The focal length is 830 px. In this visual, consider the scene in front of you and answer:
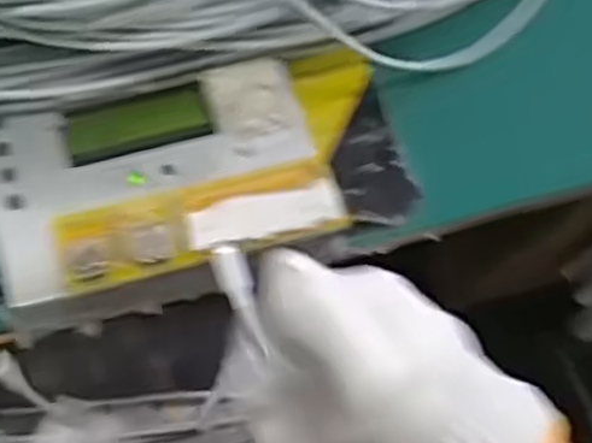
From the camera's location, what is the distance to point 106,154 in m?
0.347

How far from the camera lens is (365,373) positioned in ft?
1.075

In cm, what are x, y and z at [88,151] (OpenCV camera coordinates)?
(-8.9, -3.0, 34.6)

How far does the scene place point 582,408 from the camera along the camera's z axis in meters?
1.159

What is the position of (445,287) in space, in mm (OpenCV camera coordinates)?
(175, 82, 1071)

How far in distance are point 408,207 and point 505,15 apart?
12.1 centimetres

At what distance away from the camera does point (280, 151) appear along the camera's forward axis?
35.8 cm

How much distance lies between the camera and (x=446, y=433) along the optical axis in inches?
12.87

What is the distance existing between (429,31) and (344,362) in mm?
184

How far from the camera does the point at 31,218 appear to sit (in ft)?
1.076

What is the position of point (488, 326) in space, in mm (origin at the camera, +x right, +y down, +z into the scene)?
(231, 133, 1097)

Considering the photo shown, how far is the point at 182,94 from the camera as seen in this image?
1.194ft

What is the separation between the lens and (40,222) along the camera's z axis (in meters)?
0.328

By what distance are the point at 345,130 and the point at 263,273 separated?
3.88 inches

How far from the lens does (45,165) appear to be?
338 mm
